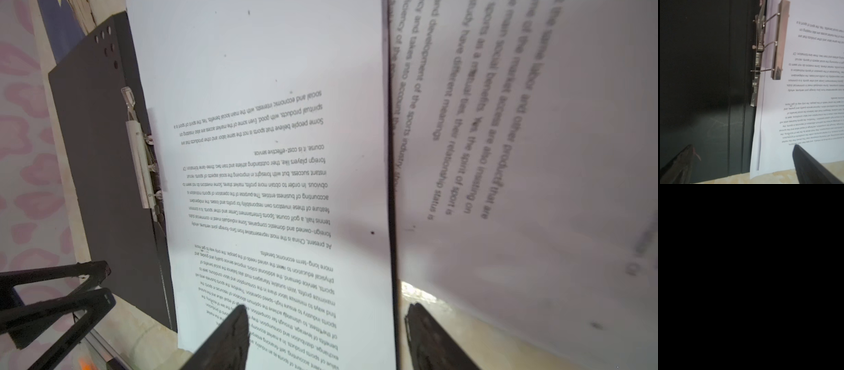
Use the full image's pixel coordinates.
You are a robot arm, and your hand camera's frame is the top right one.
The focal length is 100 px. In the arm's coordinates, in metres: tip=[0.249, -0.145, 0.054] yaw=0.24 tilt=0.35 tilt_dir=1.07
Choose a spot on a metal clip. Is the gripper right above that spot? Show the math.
Metal clip: at (777, 41)
Going straight down, the gripper lands at: (734, 126)
Offset right in the image: about 0.041 m
Offset up in the image: about 0.094 m
Image right, in the arm's axes = (cos(yaw), sin(yaw)) = (cos(0.24), sin(0.24)) = (0.971, 0.238)
Image up, in the arm's axes = (-sin(yaw), cos(yaw)) = (-0.238, 0.971)
Move = offset right * image right + offset up * image up = 0.041 * (0.971, 0.238) + 0.094 * (-0.238, 0.971) = (0.017, 0.101) m
Target = tip + move = (0.249, -0.145) + (0.017, 0.101) = (0.266, -0.044) m
Length of the move = sqrt(0.017^2 + 0.101^2) = 0.102 m
Lined up (within 0.02 m)? 0.102 >= 0.02, so no
